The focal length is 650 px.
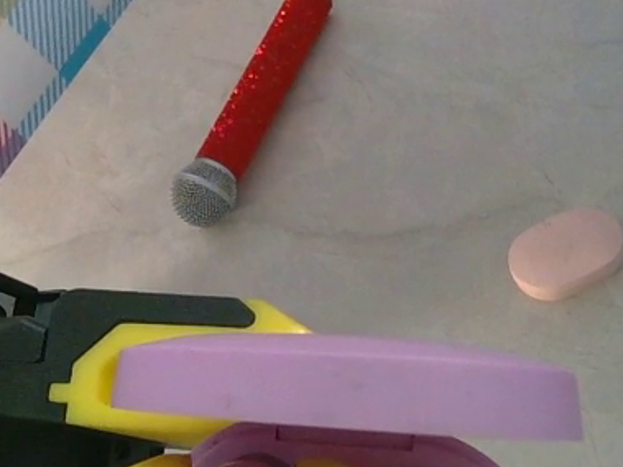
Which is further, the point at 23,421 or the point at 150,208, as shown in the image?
the point at 150,208

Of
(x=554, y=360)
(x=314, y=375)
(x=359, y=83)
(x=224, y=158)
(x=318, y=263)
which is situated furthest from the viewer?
(x=359, y=83)

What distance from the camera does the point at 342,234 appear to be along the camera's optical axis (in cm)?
45.8

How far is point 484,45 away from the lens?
1.608ft

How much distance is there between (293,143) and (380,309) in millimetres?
165

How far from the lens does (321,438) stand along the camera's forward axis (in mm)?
99

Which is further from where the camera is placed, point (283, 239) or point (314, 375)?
point (283, 239)

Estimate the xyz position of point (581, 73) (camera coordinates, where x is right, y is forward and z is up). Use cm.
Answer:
(17.5, 44.7, 10.5)

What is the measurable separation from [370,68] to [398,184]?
0.384ft

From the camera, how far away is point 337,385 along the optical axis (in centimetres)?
6.8

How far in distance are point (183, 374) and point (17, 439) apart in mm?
73

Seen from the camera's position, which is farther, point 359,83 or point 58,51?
point 58,51

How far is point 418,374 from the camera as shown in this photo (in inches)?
2.69

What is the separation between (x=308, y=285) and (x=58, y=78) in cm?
47.5

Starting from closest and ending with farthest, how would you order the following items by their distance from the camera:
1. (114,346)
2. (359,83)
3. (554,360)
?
(114,346), (554,360), (359,83)

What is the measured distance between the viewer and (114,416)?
110 millimetres

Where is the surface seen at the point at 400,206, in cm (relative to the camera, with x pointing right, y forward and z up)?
(5.9, 45.1, 1.8)

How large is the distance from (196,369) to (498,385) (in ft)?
0.108

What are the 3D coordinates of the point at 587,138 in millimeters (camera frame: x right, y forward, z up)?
(169, 422, 58)

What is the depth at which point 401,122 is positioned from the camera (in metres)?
0.485

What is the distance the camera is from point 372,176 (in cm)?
47.2

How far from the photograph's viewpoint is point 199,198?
1.552ft

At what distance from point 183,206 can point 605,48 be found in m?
0.306
